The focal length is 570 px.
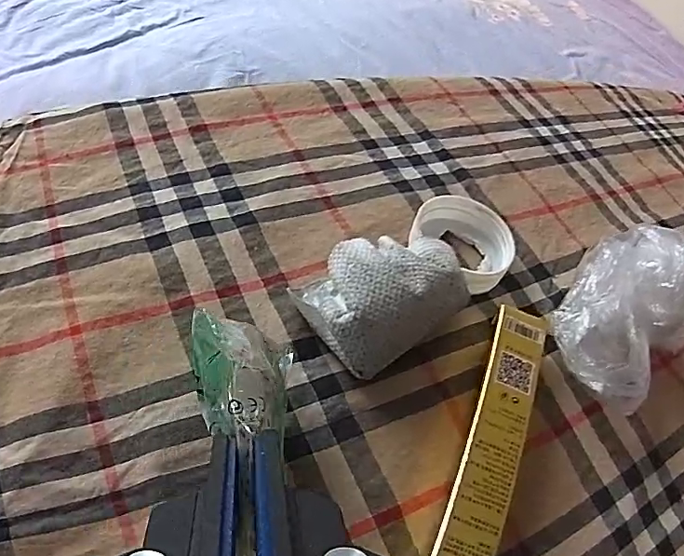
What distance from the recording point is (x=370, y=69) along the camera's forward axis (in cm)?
71.1

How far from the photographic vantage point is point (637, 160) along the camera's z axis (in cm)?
30.0

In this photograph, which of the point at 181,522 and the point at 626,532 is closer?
the point at 181,522

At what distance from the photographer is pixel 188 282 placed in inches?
7.19

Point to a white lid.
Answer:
(461, 250)

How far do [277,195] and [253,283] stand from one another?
0.045 metres

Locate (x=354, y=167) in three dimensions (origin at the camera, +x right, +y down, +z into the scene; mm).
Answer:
(6, -46, 237)

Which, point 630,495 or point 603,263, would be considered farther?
point 603,263

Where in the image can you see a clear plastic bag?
(630, 302)

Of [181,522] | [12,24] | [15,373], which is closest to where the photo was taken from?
[181,522]

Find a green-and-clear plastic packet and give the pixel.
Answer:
(239, 371)

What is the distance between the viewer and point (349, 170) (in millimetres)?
234

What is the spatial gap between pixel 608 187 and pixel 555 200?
4.5cm

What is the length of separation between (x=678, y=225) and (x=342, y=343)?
21.3cm

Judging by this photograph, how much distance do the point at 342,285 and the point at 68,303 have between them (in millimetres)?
87

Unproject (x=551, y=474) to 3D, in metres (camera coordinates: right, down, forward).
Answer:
(0.068, 0.060, 0.166)

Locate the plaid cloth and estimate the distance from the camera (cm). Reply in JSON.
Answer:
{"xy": [27, 366], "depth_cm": 15.0}

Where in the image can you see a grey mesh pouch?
[382,297]

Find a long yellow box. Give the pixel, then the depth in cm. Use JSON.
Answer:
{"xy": [491, 449], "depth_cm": 15.3}

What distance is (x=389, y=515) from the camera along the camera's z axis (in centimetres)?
14.7

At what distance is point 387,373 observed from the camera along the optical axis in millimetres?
176

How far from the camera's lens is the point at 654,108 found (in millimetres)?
357

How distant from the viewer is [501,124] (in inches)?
11.20
